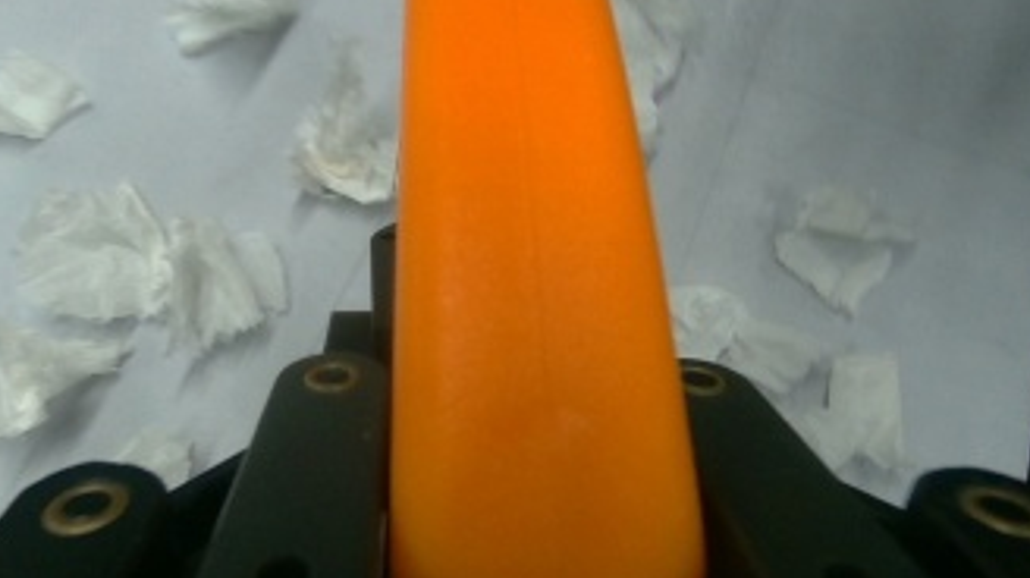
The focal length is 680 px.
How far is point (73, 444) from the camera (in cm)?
19.5
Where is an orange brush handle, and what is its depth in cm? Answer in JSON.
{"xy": [547, 538], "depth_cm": 6.2}
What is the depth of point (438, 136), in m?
0.081
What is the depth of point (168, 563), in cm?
6.5
